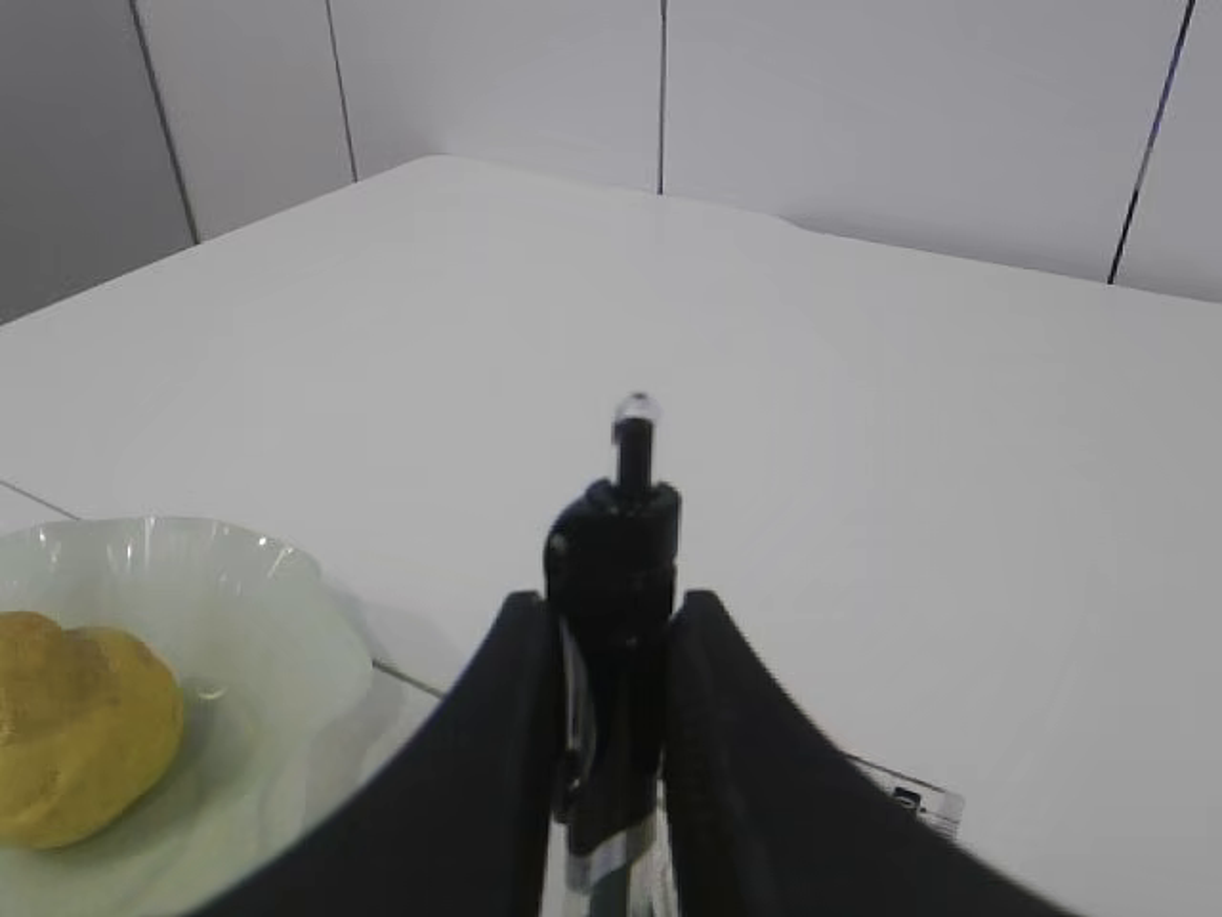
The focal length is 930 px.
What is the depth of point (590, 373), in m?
0.631
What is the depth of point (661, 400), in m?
0.598
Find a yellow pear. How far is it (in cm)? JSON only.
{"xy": [90, 705], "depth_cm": 31.3}
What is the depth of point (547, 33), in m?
0.940
